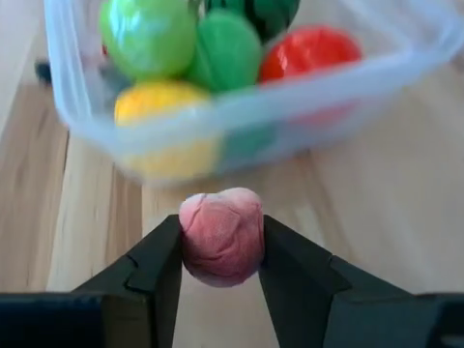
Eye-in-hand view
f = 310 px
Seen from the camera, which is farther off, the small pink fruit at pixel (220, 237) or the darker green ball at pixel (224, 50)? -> Farther: the darker green ball
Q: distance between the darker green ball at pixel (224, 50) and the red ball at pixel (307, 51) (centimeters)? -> Roughly 4.3 centimeters in a straight line.
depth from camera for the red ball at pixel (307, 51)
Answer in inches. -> Somewhere near 6.3 inches.
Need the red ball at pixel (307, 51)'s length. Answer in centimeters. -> 4.7 centimeters end to end.
